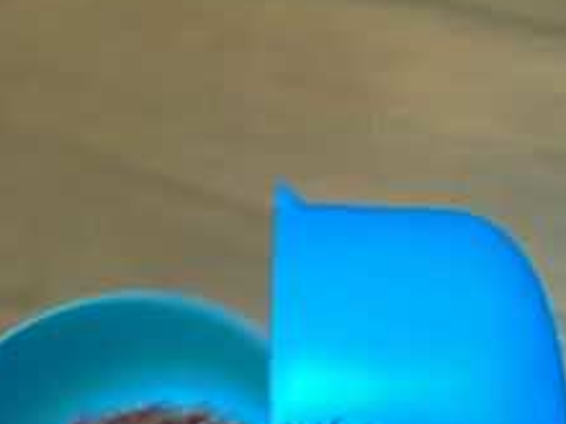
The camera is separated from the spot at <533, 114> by 17 in.
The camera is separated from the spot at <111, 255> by 17 in.
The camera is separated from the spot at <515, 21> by 18 in.
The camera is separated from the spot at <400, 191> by 17 in.
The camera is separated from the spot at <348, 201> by 17 in.
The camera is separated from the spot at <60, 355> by 13 in.
